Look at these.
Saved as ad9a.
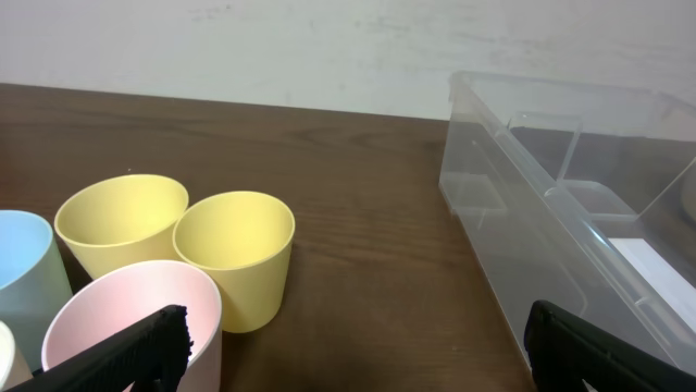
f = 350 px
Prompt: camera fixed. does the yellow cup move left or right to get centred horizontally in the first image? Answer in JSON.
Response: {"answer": "right"}

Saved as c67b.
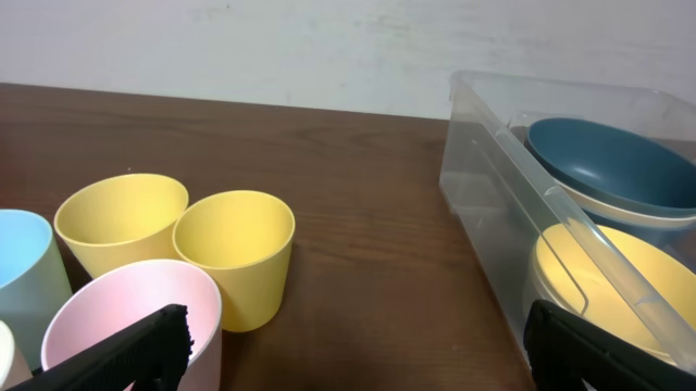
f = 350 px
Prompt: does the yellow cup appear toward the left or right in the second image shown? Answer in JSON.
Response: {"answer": "left"}

